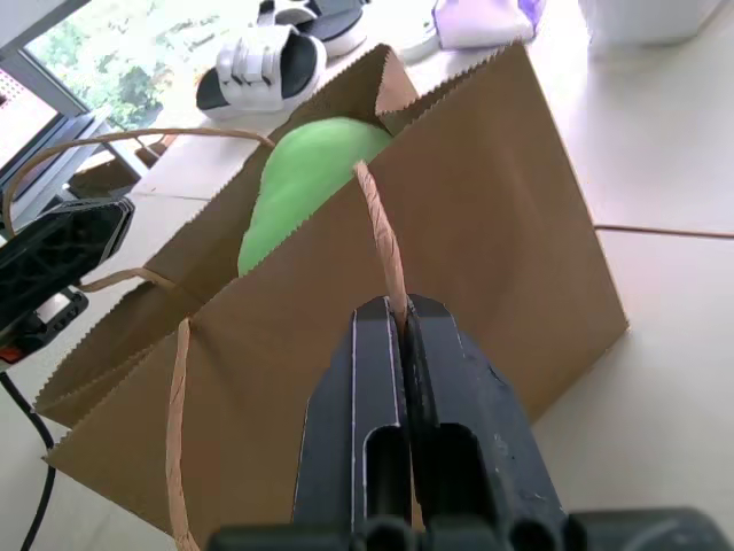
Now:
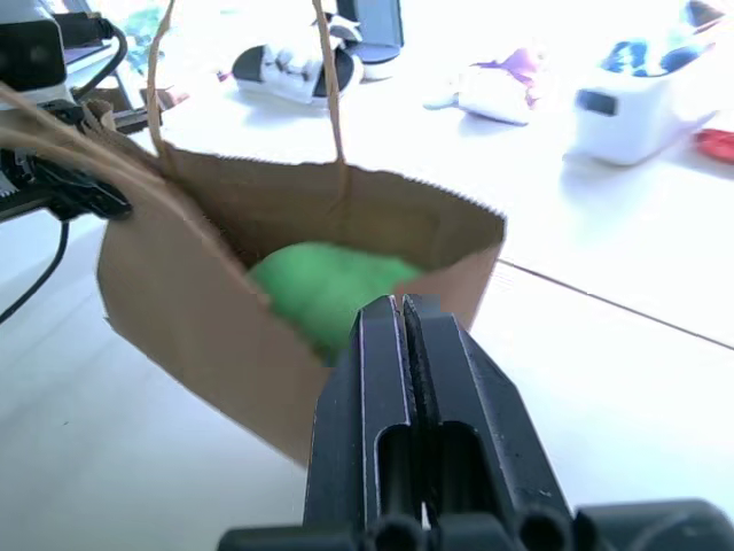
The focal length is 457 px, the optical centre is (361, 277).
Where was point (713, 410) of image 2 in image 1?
out of view
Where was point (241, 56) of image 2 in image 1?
[200, 87]
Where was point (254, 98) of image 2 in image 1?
[228, 124]
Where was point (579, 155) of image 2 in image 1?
[615, 49]
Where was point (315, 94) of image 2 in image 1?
[285, 96]
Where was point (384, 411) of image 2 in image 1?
on the gripper
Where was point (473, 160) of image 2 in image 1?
hidden
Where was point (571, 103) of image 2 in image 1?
out of view
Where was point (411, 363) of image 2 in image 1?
on the gripper
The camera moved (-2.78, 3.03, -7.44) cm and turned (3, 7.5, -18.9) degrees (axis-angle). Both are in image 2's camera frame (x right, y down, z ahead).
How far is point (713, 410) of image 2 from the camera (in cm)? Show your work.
In image 1: out of view, so can't triangulate
Depth by eye ~ 25.2 cm
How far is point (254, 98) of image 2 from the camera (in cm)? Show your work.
In image 1: (228, 124)
Lens distortion: small
With the camera's turn undone = (228, 124) rotated by (-3, -7.5, 18.9) degrees = (220, 99)
Parallax in x = 220 - 254 = -34 px
Pixels from centre = 220 - 361 = -141 px
Depth = (focal length * move right - pixels from centre * move ahead) / parallax = (457 * (-2.78) - (-141) * (-7.44)) / (-34) = (-1270.46 - 1049.04) / (-34) = -2319.5 / (-34) = 68.2 cm
